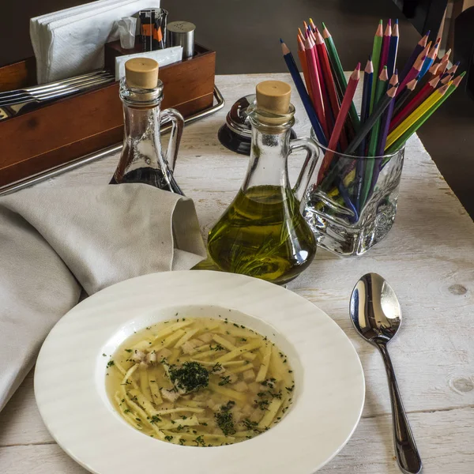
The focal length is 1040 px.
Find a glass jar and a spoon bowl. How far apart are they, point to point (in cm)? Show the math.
Glass jar: at (352, 201), depth: about 97.7 cm
Spoon bowl: at (375, 309), depth: about 93.2 cm
Difference across the image: about 9.9 cm
Depth difference = 97.7 - 93.2 = 4.5 cm
Straight-line distance = sqrt(difference across the image^2 + depth difference^2) = sqrt(9.9^2 + 4.5^2) = 10.9 cm
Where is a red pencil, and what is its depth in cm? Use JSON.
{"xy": [340, 122], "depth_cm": 94.3}
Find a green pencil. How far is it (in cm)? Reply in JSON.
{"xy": [374, 137], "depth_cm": 94.4}
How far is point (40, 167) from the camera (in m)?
1.093
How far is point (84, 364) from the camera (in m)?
0.832
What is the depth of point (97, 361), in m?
0.839
